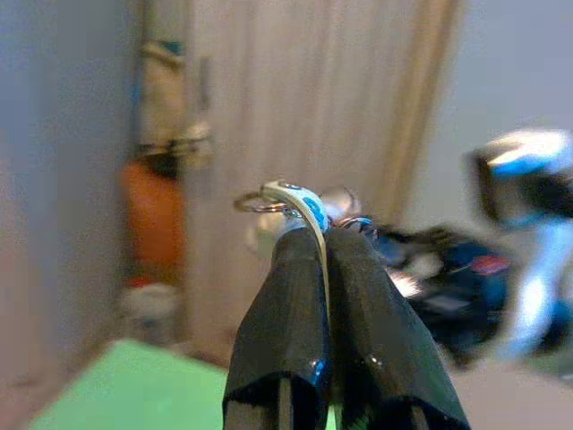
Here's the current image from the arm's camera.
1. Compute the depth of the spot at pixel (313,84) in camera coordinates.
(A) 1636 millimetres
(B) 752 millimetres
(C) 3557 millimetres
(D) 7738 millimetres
B
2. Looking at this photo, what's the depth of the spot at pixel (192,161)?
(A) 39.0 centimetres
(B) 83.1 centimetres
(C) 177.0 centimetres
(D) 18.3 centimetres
B
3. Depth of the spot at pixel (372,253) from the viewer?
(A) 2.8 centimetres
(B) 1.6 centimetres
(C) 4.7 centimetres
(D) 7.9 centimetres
D
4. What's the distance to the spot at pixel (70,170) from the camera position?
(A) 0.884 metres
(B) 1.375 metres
A
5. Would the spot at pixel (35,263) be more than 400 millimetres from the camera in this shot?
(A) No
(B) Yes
B
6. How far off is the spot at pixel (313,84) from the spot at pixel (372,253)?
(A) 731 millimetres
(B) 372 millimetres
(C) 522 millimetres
A
